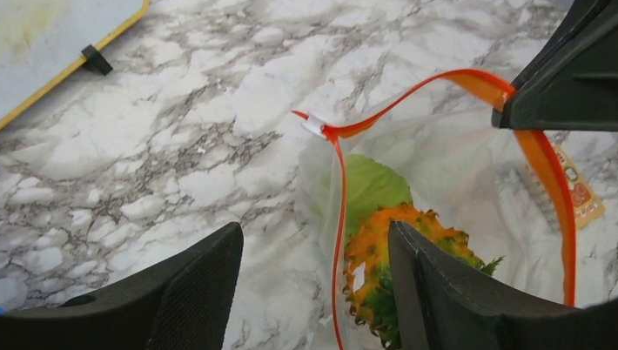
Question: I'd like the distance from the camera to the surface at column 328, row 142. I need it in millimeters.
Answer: 449 millimeters

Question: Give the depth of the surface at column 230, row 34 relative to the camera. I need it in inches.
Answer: 19.3 inches

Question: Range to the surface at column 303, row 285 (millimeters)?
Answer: 381 millimeters

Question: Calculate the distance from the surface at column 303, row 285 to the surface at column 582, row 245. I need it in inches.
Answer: 13.9 inches

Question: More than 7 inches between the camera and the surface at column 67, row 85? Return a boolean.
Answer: true

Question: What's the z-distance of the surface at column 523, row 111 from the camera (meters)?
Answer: 0.158 meters

